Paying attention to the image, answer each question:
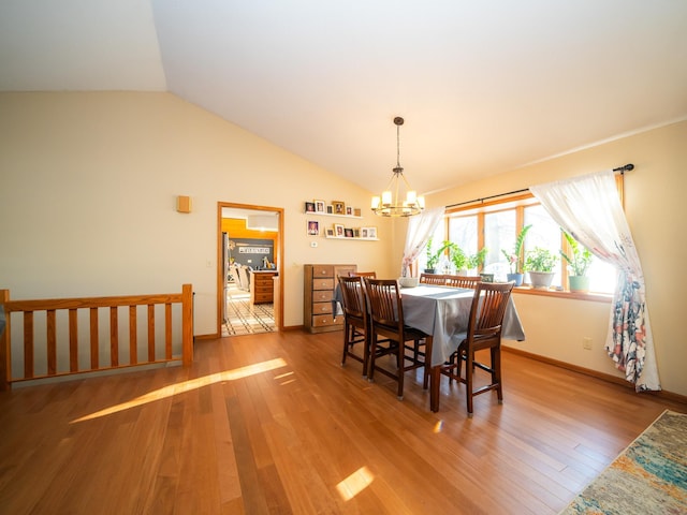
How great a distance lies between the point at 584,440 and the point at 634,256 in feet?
5.75

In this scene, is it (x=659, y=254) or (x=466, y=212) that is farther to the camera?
(x=466, y=212)

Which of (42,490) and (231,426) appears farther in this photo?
(231,426)

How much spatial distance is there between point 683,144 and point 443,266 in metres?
2.77

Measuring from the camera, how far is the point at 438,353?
80.7 inches

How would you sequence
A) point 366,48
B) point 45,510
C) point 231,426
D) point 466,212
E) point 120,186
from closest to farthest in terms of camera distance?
1. point 45,510
2. point 231,426
3. point 366,48
4. point 120,186
5. point 466,212

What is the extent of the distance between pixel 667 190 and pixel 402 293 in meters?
2.41

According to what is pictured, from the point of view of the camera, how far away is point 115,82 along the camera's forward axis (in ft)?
11.0

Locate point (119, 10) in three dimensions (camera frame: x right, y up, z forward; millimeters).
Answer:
(-1910, 2112, 2395)

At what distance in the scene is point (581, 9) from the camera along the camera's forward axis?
170 cm

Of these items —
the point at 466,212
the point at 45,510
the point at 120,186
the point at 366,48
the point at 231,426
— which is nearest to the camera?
the point at 45,510

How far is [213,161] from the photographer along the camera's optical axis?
402 cm

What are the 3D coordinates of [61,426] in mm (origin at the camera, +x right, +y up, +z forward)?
(-1881, -1129, 1873)

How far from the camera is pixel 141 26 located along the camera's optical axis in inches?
103

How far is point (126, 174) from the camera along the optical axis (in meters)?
3.56

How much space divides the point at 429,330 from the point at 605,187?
2.31 m

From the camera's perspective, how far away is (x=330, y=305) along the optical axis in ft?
14.6

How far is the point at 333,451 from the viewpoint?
1.66m

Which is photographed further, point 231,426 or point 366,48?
point 366,48

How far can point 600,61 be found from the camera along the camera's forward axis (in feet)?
6.57

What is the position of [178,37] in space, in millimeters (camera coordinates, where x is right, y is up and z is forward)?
(-1581, 2116, 2691)

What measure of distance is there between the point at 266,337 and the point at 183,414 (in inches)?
81.5

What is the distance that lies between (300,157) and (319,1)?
2.64 m
